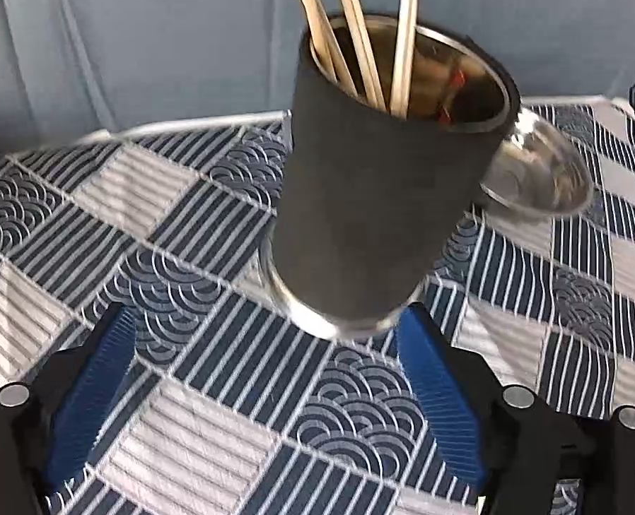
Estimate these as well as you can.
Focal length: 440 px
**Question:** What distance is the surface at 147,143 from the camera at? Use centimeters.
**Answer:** About 33.8 cm from the camera.

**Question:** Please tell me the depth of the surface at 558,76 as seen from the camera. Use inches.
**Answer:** Estimated at 18.1 in.

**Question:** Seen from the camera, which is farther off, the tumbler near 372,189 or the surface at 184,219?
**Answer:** That would be the surface at 184,219.

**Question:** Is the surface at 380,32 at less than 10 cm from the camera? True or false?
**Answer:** False.

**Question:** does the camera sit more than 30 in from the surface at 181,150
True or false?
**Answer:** False.

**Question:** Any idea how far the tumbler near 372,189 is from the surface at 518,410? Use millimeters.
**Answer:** Roughly 122 mm.

